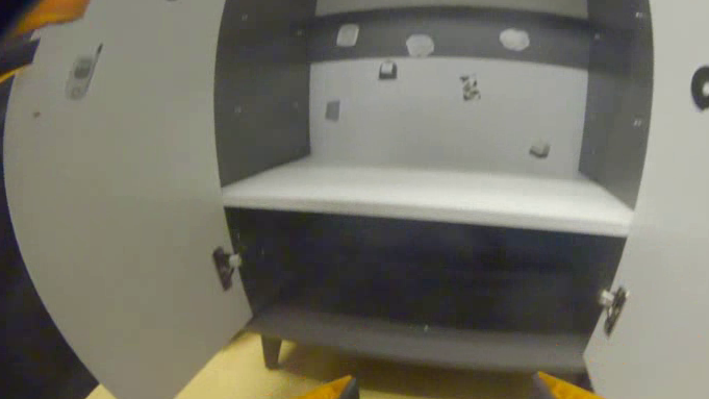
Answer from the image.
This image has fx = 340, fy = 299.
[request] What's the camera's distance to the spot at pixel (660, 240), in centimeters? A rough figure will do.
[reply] 20 centimeters
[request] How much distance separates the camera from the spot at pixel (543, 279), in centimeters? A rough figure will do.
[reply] 48 centimeters
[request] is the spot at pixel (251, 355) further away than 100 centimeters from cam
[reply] no
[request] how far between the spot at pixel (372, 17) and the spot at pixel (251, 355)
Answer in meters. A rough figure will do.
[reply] 0.70 meters
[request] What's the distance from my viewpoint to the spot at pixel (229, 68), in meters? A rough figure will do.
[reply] 0.36 meters
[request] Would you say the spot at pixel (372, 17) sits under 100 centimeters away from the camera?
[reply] yes
